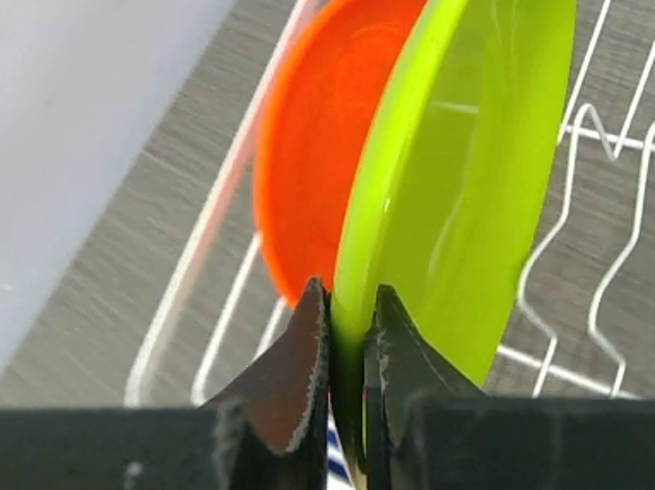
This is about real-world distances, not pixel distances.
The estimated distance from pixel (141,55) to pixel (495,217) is 29 cm.
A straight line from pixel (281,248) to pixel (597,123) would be 18 cm long.
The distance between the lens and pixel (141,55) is 42 cm.
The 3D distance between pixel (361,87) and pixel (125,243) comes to 21 cm.
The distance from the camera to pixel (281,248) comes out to 24 cm.
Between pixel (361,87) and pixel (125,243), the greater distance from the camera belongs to pixel (125,243).
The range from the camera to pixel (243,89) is 41 cm.
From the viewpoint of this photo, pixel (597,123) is 32 cm away.
